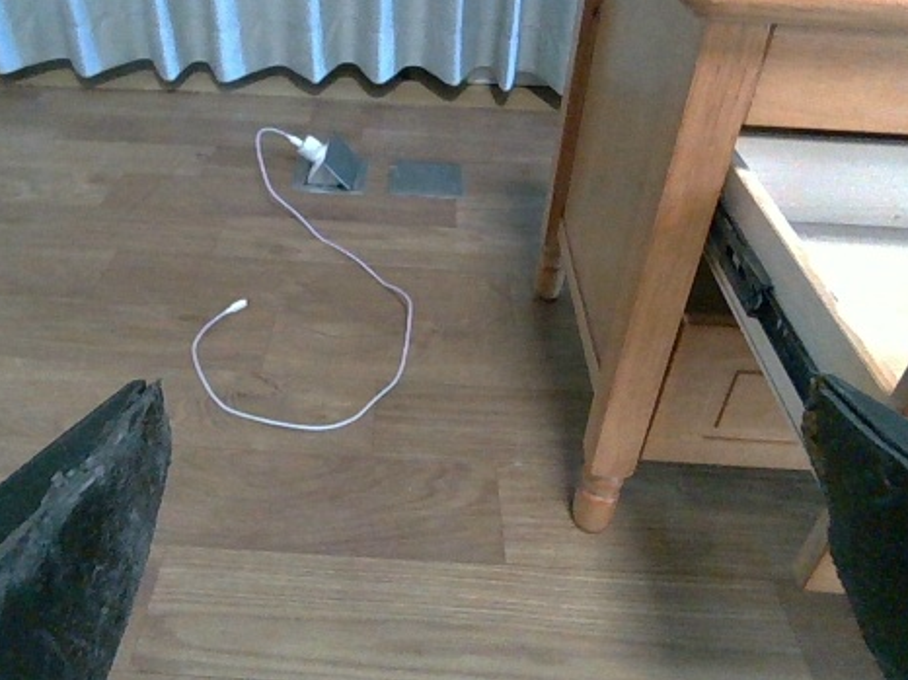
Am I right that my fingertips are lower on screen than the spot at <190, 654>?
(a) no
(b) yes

(a) no

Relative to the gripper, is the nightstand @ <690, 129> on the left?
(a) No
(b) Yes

(a) No

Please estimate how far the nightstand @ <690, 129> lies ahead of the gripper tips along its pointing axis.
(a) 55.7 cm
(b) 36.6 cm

(b) 36.6 cm

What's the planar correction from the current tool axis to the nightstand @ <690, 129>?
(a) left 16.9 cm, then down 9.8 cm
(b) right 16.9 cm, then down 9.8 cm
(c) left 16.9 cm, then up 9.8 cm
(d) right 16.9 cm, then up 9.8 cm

(b) right 16.9 cm, then down 9.8 cm

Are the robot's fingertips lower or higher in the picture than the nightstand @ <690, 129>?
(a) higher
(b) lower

(b) lower

